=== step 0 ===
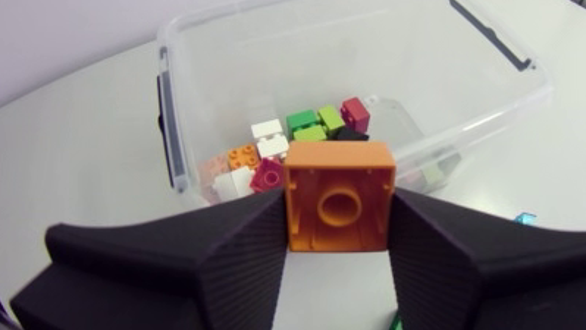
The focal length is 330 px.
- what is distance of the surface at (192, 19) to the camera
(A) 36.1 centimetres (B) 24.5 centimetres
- B
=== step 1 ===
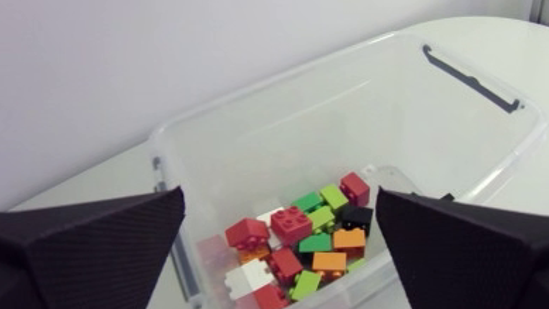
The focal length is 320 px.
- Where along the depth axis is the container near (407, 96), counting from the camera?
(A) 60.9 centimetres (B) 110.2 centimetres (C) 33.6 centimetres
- C
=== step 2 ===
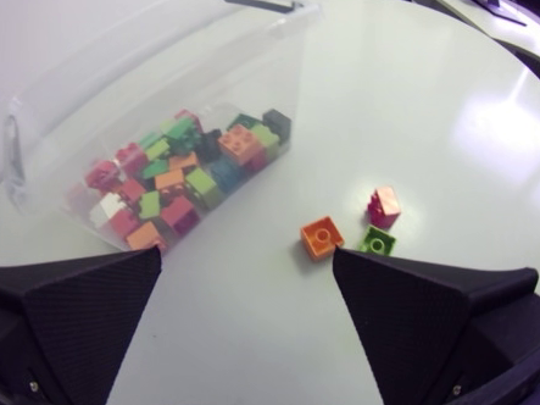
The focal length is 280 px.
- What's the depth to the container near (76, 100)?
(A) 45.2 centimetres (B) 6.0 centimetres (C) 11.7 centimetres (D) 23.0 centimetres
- D
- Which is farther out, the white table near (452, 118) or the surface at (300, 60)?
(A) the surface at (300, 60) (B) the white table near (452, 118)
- B
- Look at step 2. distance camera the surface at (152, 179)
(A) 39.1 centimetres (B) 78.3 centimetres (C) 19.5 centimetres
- C
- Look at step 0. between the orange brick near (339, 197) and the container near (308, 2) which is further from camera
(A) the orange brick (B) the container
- B
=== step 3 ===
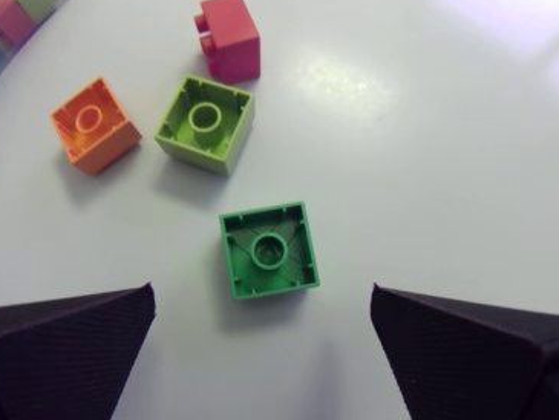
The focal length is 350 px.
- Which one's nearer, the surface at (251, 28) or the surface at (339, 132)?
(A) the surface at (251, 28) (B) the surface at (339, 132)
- A
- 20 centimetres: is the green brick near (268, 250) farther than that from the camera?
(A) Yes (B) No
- B
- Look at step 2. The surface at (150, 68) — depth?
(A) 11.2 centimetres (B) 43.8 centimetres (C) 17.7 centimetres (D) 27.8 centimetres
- D
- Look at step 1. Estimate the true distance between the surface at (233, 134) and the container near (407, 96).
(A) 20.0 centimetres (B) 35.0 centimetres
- A
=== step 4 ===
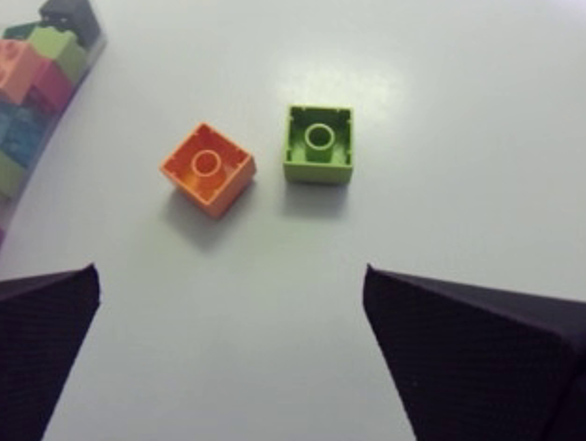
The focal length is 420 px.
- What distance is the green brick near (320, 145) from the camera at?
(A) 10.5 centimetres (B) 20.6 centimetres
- B
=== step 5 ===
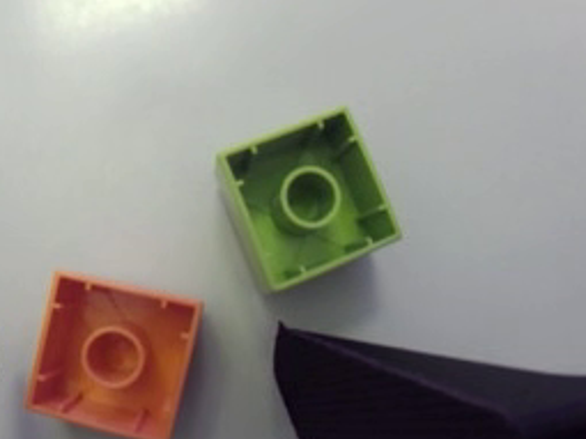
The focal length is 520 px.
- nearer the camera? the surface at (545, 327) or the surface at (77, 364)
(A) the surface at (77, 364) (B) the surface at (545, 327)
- A
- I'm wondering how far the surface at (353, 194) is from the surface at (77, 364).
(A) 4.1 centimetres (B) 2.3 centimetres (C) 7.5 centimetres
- C
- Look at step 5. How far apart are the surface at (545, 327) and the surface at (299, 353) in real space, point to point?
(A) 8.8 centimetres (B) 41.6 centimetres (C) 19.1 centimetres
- A
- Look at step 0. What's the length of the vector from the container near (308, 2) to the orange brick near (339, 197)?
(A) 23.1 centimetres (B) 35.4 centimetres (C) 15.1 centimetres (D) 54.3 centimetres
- A
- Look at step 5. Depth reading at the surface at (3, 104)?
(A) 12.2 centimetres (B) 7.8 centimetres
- A
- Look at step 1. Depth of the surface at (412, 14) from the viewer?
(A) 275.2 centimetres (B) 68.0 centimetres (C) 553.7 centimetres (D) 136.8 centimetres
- B
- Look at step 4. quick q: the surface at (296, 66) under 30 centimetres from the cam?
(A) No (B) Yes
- B
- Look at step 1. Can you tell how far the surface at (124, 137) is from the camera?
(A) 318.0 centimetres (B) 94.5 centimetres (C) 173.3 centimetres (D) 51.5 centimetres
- D
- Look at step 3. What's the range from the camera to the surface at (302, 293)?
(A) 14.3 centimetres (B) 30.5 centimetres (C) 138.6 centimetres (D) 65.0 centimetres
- A
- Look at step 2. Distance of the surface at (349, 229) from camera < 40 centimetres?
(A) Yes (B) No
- A
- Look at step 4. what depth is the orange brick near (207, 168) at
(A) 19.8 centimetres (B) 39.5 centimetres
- A
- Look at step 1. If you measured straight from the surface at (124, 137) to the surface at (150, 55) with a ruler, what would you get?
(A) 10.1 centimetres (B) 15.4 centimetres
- B
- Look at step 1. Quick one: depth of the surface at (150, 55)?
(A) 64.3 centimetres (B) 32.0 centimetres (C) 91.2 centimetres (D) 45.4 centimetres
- D
